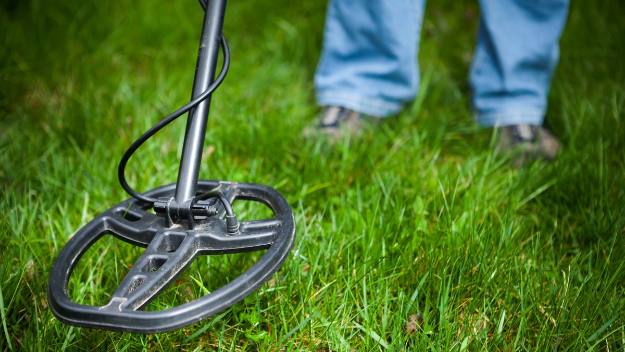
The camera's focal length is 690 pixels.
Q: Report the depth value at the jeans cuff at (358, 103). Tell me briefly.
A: 1.45 m or so.
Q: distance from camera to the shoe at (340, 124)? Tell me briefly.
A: 1.41 m.
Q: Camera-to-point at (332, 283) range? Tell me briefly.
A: I'd estimate 1.05 m.
